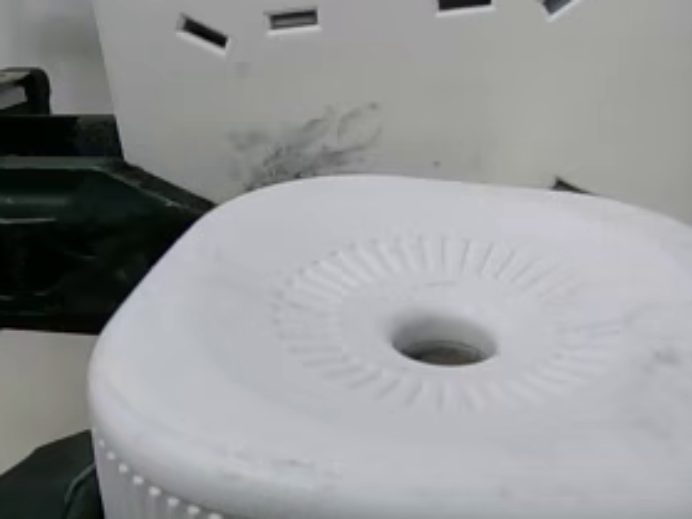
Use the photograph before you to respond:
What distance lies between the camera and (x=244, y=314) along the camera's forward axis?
0.083 meters

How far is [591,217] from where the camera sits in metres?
0.101

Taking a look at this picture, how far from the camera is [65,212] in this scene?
14.0 cm

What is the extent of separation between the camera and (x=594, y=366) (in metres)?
0.077

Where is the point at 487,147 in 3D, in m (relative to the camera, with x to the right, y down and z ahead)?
(0.019, -0.015, 0.132)

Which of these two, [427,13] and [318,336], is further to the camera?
[427,13]

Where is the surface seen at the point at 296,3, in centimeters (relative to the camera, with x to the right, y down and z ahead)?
(-0.7, -3.4, 13.2)

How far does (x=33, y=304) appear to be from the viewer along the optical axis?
0.150 m

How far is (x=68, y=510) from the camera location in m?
0.076

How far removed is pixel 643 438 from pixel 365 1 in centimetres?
8.0

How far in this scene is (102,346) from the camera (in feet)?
0.256

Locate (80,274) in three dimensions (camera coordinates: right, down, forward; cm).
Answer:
(-4.0, 0.3, 14.5)

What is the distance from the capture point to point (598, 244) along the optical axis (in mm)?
96

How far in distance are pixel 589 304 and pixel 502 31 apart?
0.171ft

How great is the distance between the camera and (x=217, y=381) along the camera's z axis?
7.2cm

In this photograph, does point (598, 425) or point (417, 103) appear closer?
point (598, 425)

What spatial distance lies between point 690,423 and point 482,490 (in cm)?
1.8

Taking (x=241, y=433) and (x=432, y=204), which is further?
(x=432, y=204)

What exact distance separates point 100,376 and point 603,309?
0.143ft

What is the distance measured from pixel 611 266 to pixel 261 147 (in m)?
0.065

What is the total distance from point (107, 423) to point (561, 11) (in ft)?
0.271
